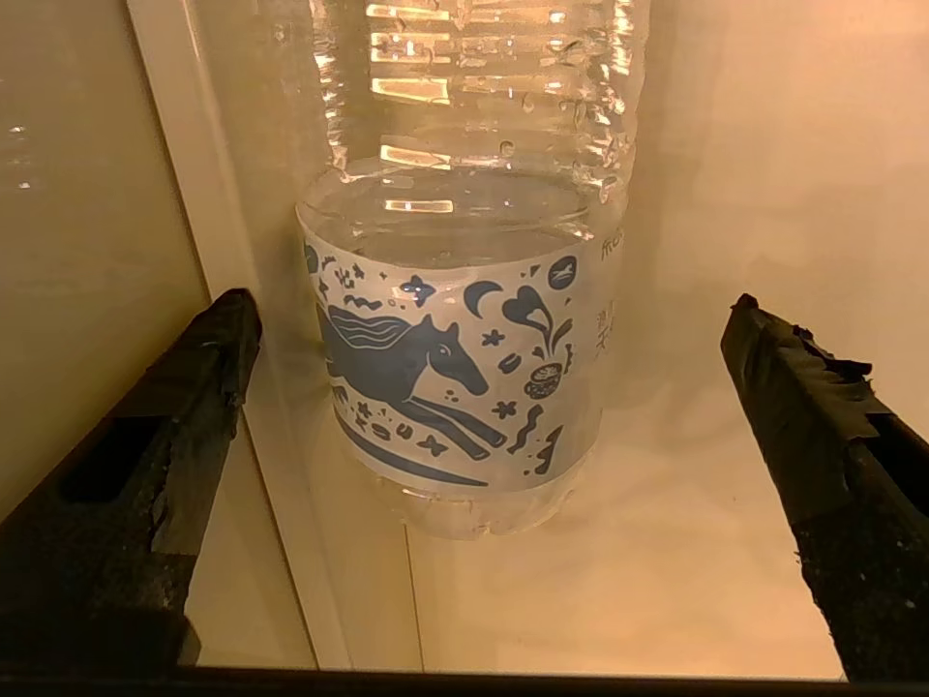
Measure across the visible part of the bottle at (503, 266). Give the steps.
Actual size ≈ 6.0 cm
Endpoints: (305, 253), (616, 274)
Size in pixels = sqrt((616 - 305)^2 + (274 - 253)^2) = 312 px
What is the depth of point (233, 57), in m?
0.108
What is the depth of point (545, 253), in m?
0.105
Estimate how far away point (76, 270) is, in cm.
9.4
